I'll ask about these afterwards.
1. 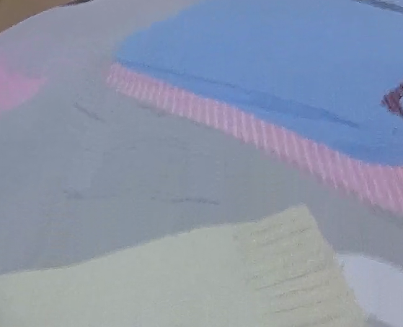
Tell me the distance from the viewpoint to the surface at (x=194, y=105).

Close to 27.8 centimeters.

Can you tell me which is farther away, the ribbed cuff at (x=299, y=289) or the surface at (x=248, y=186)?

The surface at (x=248, y=186), it's more distant.

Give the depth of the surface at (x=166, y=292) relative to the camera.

It's roughly 17.0 centimeters from the lens.

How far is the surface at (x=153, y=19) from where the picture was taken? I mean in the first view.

41.4 centimeters from the camera.

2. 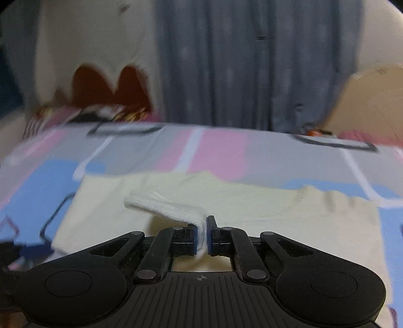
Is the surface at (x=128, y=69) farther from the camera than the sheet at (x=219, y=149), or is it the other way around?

The surface at (x=128, y=69) is further away.

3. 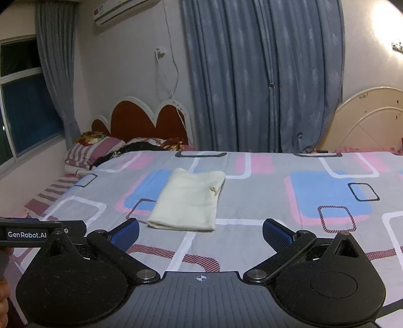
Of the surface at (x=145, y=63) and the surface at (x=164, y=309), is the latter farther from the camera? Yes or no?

no

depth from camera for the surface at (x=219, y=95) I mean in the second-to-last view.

About 111.9 centimeters from the camera.

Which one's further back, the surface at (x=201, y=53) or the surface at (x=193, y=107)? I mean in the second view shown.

The surface at (x=193, y=107) lies farther out.

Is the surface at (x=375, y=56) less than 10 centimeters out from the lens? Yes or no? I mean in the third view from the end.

no

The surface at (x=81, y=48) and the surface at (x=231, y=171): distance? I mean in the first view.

Just about 22.5 centimeters.

